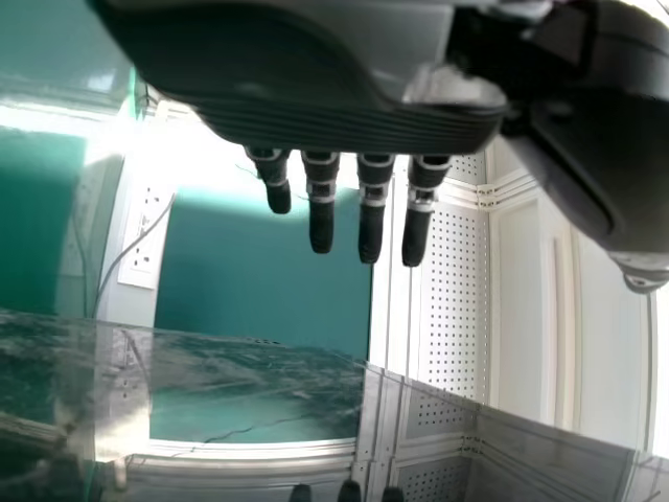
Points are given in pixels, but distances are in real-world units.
Between the point at <323, 287> and the point at <327, 319>, the distance is 43 mm.
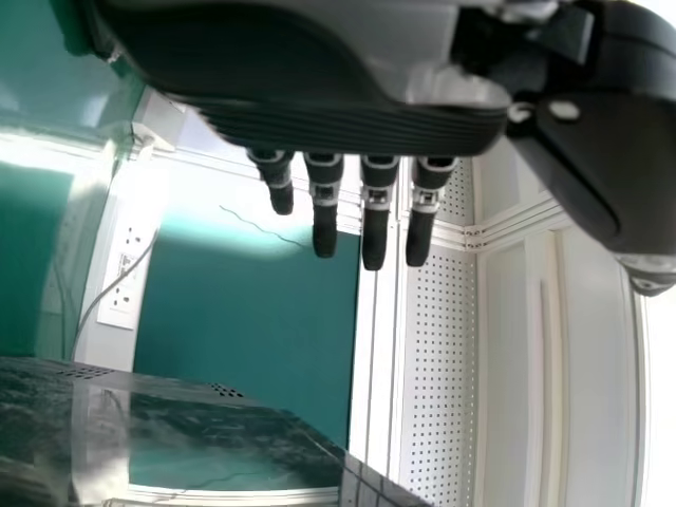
Between the point at <483, 267> and the point at <578, 274>, the distance is 175 mm.
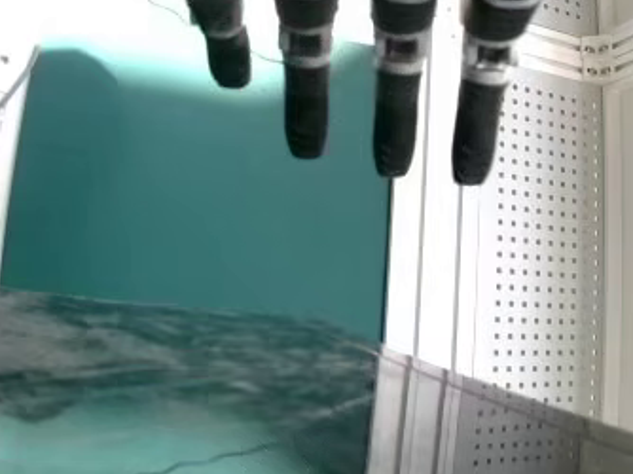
Between the point at <29, 44> and the point at <158, 376>, the distance is 373 mm.
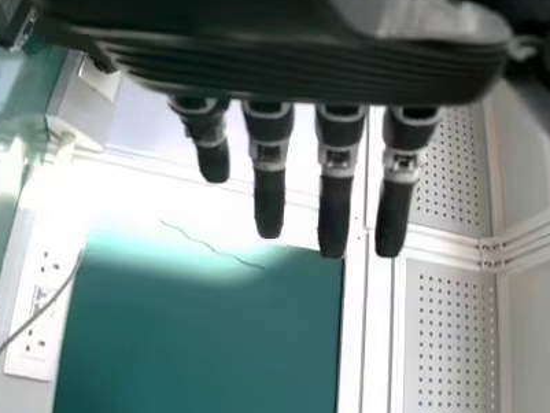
Between the point at <468, 179> and the point at <17, 240>, the distance is 576 mm.
